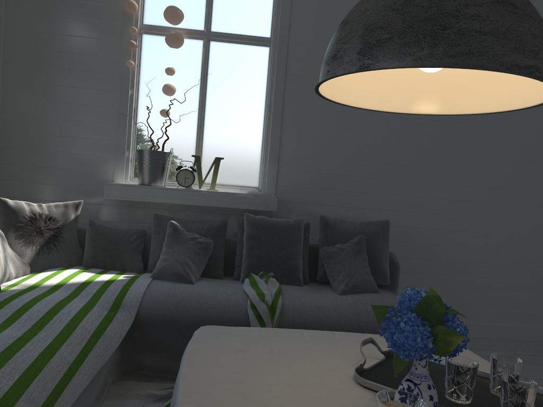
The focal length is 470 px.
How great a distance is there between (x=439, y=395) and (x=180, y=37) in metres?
3.61

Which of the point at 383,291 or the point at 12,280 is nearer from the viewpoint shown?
the point at 12,280

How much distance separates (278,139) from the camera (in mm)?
4357

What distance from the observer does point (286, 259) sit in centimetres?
375

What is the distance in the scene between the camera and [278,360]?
164cm

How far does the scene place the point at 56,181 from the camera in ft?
13.9

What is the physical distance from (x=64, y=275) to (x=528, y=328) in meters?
4.29

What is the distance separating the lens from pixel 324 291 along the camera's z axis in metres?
3.69

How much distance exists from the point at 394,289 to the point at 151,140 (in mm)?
2461

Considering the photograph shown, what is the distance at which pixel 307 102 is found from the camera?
437 centimetres

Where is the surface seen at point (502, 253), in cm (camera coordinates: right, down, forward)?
(226, 41, 461)

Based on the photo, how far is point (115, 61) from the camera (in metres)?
4.21

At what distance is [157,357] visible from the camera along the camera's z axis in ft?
9.83

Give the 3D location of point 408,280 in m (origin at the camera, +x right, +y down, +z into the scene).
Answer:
(1.33, 0.66, 4.55)

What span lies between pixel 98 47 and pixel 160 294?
2.39 meters

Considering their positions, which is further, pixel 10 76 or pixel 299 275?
pixel 10 76

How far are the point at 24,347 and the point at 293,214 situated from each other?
8.99 ft

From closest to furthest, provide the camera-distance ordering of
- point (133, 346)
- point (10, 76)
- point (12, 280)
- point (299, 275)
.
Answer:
point (133, 346) → point (12, 280) → point (299, 275) → point (10, 76)

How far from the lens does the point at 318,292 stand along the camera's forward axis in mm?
3629

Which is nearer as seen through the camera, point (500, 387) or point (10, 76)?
point (500, 387)

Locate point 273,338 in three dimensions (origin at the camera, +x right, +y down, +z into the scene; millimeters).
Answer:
(10, 506, 1880)

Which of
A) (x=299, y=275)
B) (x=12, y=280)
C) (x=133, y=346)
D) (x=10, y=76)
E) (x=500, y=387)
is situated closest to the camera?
(x=500, y=387)

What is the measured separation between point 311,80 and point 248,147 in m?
0.84
